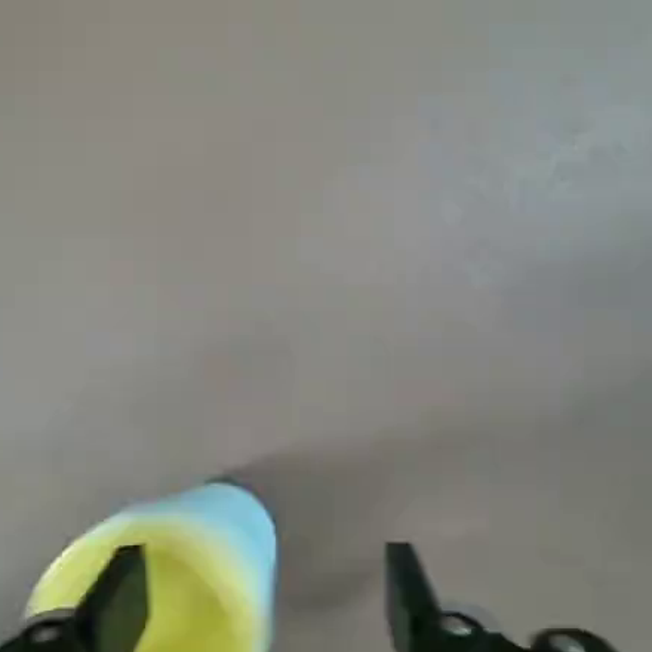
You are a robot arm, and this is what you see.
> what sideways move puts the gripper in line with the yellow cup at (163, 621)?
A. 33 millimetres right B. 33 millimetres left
B
